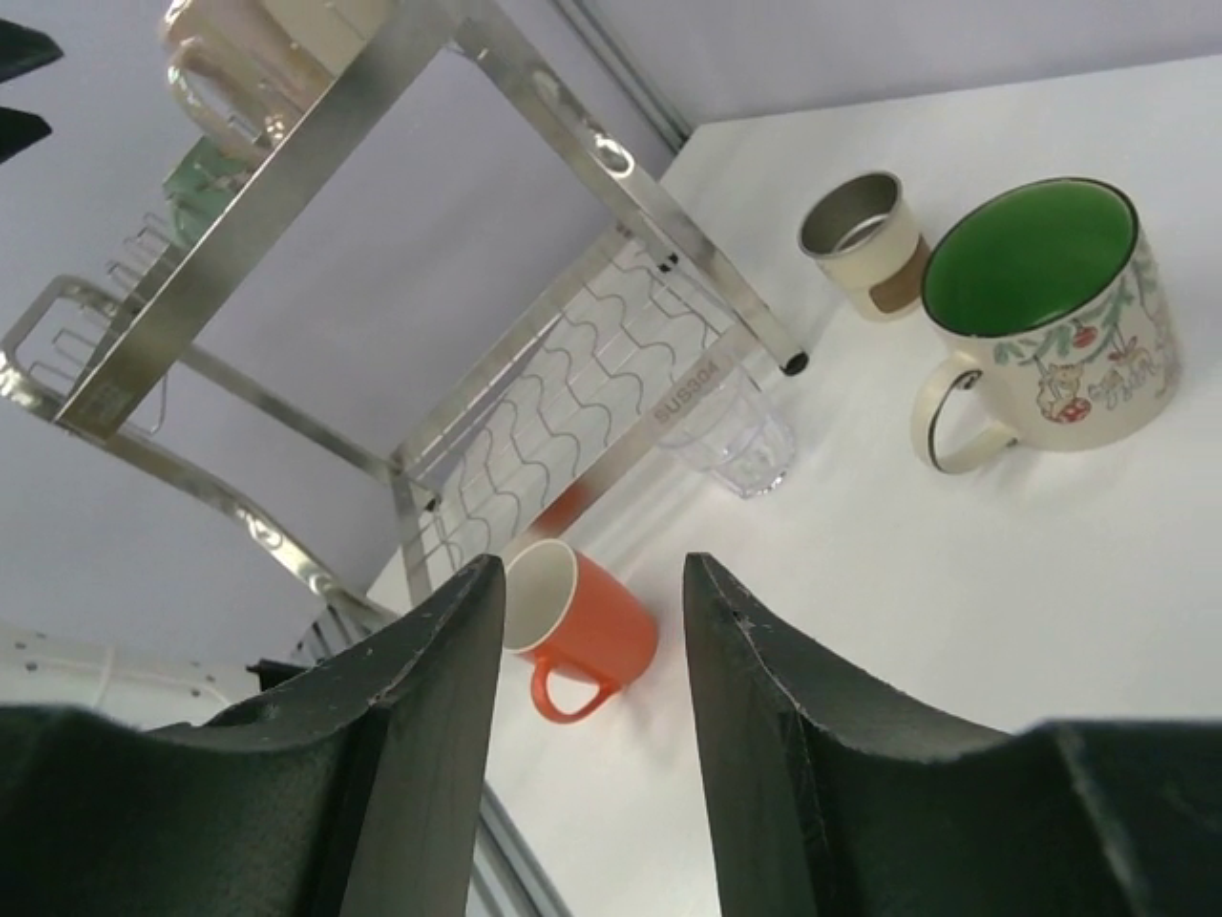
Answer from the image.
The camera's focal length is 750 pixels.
the cup at [1037, 266] size along longest axis (centimeters) = 14.5
the cup at [1037, 266] distance from lens (centimeters) = 42.5
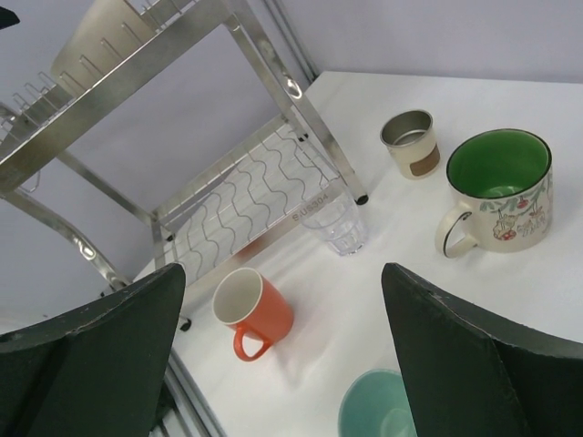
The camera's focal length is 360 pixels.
the mug at [498, 172] size along longest axis (centimeters) = 14.3
the beige cup at [407, 136] distance from lens (centimeters) = 55.6
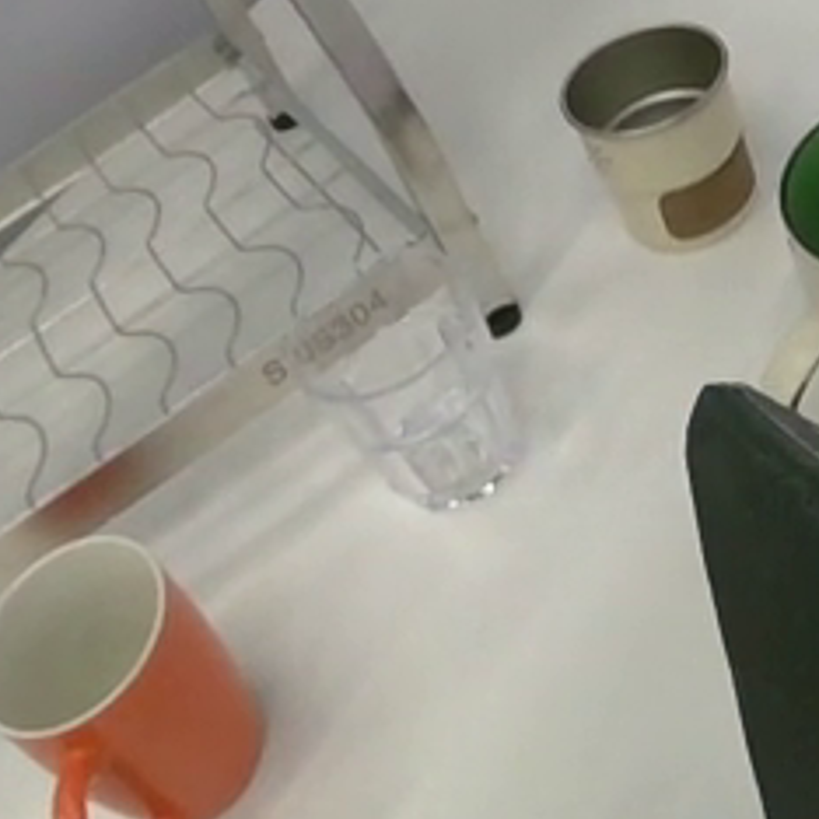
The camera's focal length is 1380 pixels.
the dish rack distance from lens (centimeters) = 72.9
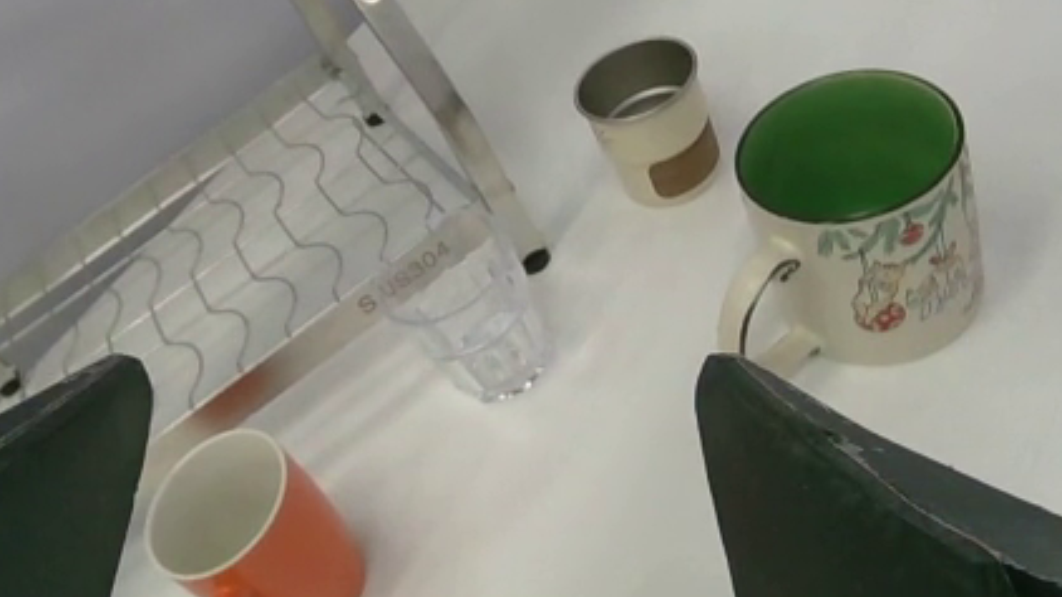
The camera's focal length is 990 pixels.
the mug at [851, 162] distance from lens (centimeters) = 51.3
